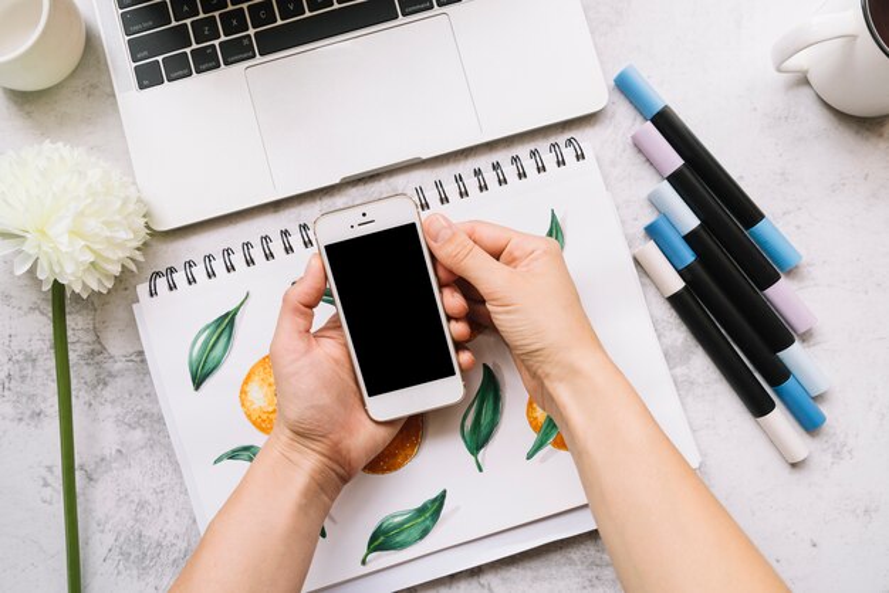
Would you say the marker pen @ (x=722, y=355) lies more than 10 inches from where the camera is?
Yes.
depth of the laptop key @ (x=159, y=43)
Roughly 22.9 inches.
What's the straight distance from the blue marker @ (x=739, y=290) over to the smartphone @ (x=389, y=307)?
Roughly 8.5 inches.
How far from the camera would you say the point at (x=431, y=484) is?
Roughly 22.9 inches.
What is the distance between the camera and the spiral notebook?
Roughly 23.0 inches.
